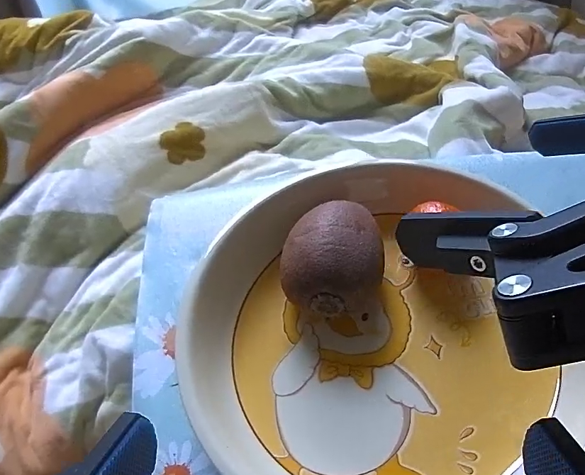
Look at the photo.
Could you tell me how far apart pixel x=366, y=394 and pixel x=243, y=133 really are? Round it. About 49 cm, straight-line.
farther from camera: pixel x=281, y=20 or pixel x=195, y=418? I think pixel x=281, y=20.
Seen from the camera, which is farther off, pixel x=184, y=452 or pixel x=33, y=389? Pixel x=33, y=389 is further away.
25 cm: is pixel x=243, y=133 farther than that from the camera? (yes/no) yes
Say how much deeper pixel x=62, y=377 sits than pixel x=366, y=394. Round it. Looks like 23 cm.
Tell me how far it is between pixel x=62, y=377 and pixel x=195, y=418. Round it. It comes to 34 cm.
